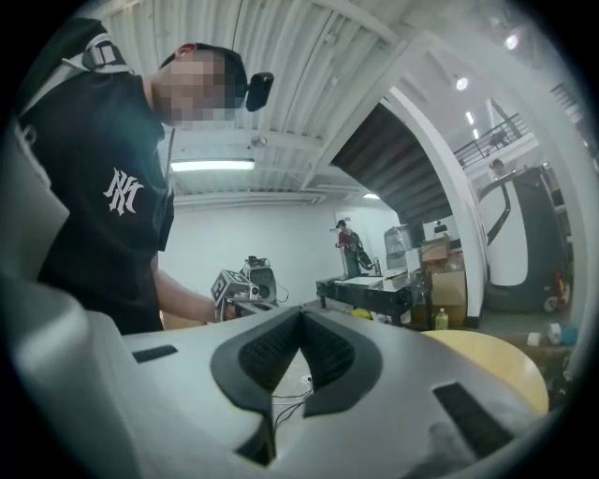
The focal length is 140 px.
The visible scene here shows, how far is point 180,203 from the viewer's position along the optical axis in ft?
7.150

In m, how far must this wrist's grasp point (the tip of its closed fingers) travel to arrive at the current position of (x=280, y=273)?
2.886

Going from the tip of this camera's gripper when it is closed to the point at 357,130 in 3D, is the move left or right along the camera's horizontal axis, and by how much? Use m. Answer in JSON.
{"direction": "right", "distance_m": 0.795}

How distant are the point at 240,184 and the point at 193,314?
2.942 metres

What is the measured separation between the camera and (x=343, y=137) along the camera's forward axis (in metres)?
1.655

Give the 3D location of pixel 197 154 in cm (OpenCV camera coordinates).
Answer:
(-155.9, -124.2, 166.3)

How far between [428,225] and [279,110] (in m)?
2.338

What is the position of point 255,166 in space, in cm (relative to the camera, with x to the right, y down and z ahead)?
(-75.3, -118.7, 218.3)

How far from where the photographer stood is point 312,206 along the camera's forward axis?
3.556 m

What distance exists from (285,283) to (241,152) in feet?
8.394

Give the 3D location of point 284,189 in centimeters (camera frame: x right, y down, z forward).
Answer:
(-36.8, -113.1, 323.2)

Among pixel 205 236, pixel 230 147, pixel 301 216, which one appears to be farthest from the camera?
pixel 301 216

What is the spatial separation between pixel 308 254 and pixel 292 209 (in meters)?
1.154

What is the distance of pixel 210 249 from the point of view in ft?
8.229

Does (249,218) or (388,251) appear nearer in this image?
(388,251)

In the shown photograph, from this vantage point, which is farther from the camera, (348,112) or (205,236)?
(205,236)

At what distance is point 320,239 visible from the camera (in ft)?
11.170

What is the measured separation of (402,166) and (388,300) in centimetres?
218.8

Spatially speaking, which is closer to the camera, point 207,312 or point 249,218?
point 207,312

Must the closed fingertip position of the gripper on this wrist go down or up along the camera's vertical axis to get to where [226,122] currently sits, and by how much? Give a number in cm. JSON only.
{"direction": "up", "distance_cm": 147.4}

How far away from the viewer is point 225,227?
106.52 inches

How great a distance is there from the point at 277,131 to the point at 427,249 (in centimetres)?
241.0

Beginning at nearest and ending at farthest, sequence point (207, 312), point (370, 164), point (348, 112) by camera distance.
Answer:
1. point (207, 312)
2. point (348, 112)
3. point (370, 164)

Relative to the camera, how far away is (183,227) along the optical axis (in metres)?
2.399

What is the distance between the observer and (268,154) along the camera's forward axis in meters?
2.073

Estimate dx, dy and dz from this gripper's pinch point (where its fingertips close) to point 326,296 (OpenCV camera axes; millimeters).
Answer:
(258, 525, 1201)

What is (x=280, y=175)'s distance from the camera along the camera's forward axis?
106.06 inches
